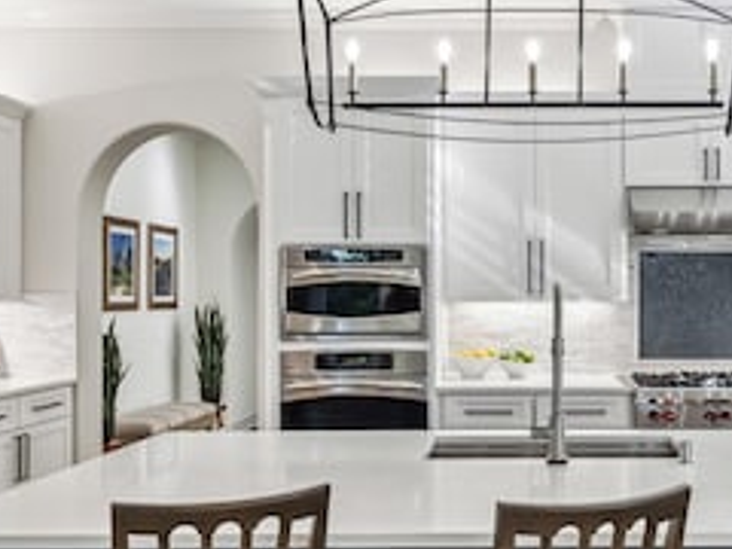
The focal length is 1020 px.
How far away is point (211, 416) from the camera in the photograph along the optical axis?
26.1 feet

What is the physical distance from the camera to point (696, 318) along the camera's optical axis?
5.27 m

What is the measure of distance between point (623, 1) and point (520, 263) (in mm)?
1460

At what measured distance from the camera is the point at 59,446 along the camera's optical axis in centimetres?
572

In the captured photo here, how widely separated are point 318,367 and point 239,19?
6.76ft

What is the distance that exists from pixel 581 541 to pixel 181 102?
455cm

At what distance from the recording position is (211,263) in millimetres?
9087

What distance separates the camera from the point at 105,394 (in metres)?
6.73

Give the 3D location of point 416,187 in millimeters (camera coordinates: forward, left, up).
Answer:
(5106, -266, 431)

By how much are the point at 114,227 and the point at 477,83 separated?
9.07 ft

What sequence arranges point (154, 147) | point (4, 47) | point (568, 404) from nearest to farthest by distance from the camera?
point (568, 404), point (4, 47), point (154, 147)

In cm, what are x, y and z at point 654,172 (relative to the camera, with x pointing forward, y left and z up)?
(507, -148, 52)

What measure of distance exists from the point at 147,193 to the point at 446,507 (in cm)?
595

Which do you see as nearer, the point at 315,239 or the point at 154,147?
the point at 315,239

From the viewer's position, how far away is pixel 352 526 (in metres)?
2.11

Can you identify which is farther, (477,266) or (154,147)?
(154,147)

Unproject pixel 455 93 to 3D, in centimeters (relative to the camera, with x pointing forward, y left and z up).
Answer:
(535, -48, 95)

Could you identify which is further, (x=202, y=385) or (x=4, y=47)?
(x=202, y=385)

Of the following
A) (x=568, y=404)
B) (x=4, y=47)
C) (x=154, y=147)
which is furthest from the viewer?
(x=154, y=147)

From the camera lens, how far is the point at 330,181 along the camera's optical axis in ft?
16.9

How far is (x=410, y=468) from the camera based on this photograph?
108 inches

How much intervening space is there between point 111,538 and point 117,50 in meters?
4.41

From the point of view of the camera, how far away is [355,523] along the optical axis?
2141 millimetres
